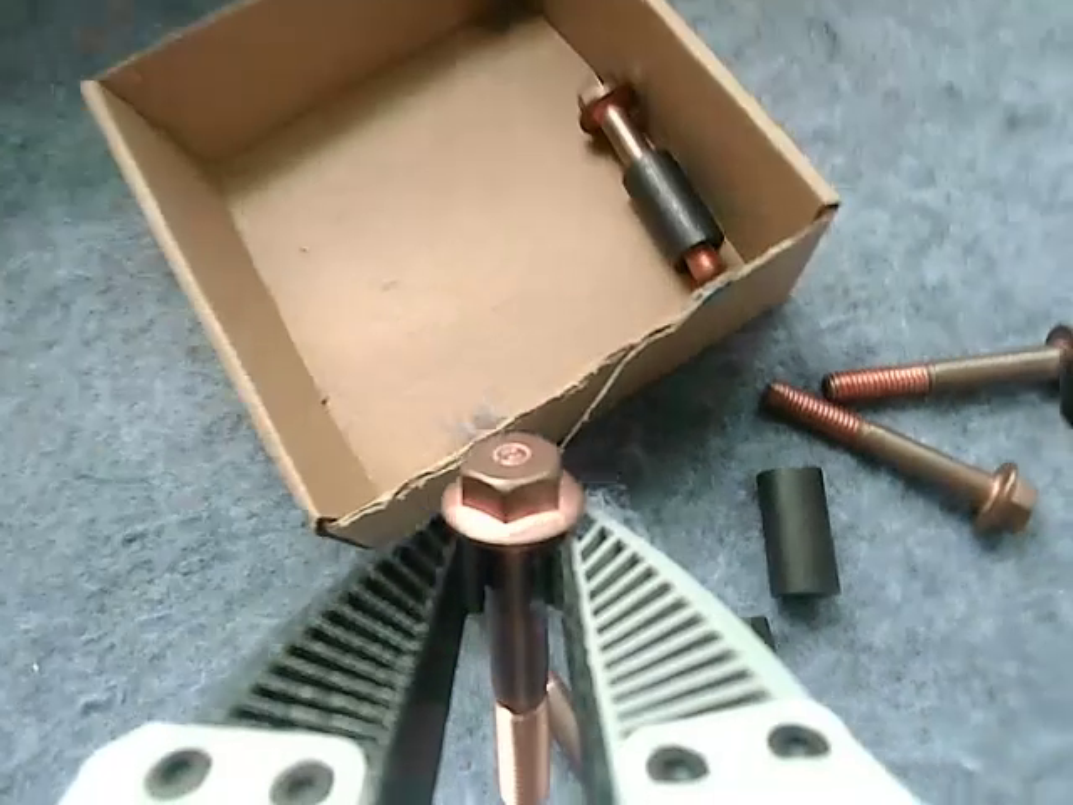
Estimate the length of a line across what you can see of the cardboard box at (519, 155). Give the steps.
Physical size ~ 15.2 cm
Opposite edges: (204, 328), (712, 50)
Apparent size = sqrt((712 - 204)**2 + (328 - 50)**2) = 579 px
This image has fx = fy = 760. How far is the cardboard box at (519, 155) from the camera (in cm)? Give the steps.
Distance = focal length * physical size / apparent size = 760 * 15.2 / 579 = 20.0 cm
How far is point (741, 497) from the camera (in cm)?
22.1
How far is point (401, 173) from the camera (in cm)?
26.1
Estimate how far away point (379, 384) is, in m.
0.239
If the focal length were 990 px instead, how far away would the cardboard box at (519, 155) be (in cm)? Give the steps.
Distance = focal length * physical size / apparent size = 990 * 15.2 / 579 = 26.0 cm
